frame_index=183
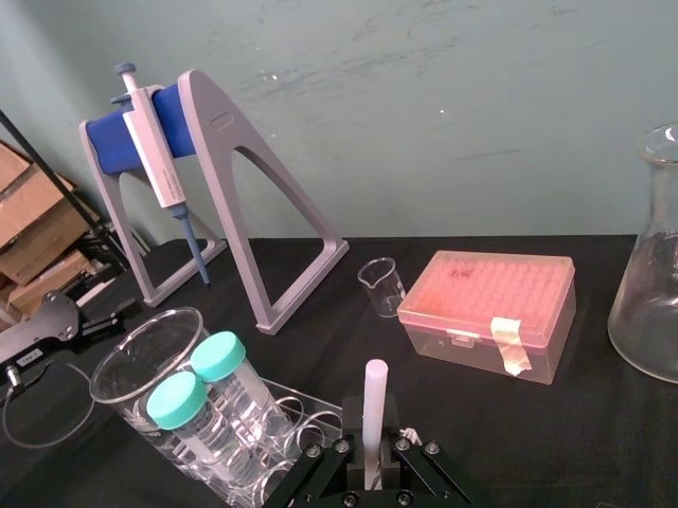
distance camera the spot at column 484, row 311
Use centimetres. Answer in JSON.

{"result_cm": 30.6}

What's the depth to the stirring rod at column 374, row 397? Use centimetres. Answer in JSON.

{"result_cm": 14.6}

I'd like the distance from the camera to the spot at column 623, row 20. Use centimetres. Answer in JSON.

{"result_cm": 48.3}

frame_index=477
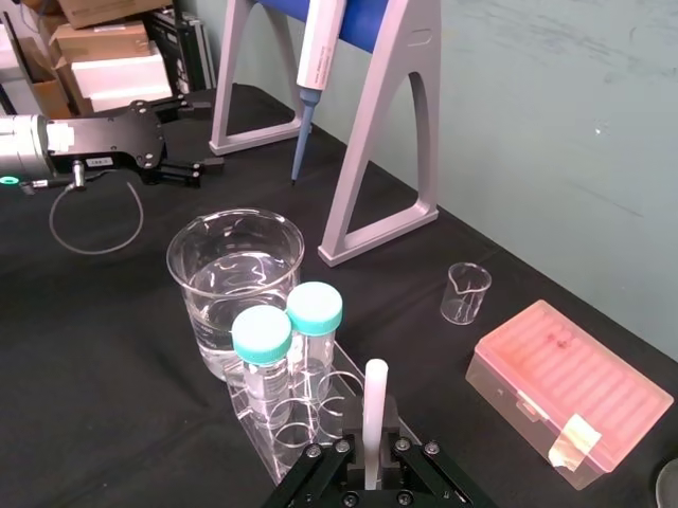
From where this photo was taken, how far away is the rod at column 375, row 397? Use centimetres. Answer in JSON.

{"result_cm": 14.6}

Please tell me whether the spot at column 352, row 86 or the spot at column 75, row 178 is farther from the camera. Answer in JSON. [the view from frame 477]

{"result": "spot at column 352, row 86"}

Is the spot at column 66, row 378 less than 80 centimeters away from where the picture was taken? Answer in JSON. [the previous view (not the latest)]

{"result": true}

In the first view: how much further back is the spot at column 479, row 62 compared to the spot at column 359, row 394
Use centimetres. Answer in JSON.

{"result_cm": 23.8}

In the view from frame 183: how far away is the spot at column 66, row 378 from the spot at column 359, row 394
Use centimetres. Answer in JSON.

{"result_cm": 46.3}

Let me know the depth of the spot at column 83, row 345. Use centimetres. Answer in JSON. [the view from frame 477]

{"result_cm": 36.3}

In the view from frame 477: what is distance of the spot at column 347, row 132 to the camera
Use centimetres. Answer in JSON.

{"result_cm": 108.3}

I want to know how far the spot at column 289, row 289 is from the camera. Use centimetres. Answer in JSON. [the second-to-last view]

{"result_cm": 50.9}

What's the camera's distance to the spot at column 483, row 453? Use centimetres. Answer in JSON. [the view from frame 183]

{"result_cm": 27.4}

